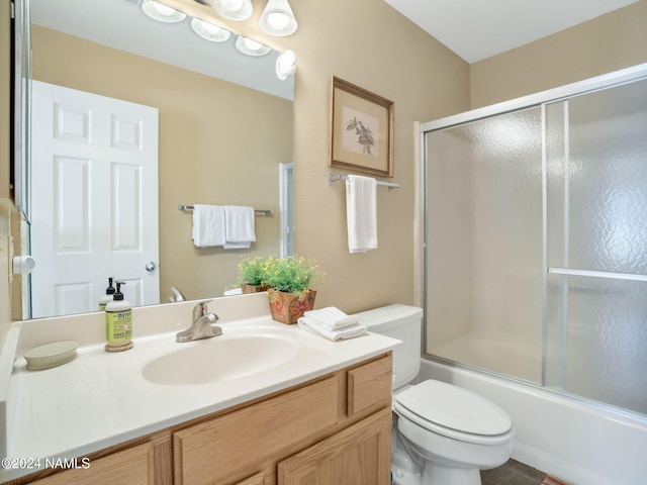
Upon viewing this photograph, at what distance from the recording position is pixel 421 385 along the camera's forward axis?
1.52m

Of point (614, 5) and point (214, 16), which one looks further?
point (614, 5)

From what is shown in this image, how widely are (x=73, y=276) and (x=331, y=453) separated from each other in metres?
0.88

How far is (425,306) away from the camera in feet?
6.82

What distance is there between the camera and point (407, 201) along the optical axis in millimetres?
2027

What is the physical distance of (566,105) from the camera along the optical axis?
5.31 ft

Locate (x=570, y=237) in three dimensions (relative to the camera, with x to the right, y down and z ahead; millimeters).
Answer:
(1283, -24, 1704)

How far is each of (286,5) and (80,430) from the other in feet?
4.91

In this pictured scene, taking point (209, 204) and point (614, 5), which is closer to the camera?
point (209, 204)

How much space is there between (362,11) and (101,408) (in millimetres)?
1997

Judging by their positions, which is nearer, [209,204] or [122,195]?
[122,195]

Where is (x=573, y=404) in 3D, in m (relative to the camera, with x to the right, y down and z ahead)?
(1.16, 0.75, 1.52)

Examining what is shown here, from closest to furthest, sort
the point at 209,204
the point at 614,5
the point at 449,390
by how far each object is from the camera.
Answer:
the point at 209,204 < the point at 449,390 < the point at 614,5

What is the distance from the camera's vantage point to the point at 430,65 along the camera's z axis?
2.16 meters

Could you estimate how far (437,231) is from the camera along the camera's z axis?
210 cm

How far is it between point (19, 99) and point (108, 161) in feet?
0.81

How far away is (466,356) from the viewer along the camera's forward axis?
2.03 meters

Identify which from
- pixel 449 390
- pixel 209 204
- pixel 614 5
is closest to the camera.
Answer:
pixel 209 204

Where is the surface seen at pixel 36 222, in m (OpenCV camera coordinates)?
(-0.80, -0.06, 0.92)

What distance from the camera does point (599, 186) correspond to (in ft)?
5.48

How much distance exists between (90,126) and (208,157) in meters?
0.36

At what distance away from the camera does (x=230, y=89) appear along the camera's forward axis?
1.29 meters

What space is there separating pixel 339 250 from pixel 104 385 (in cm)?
110
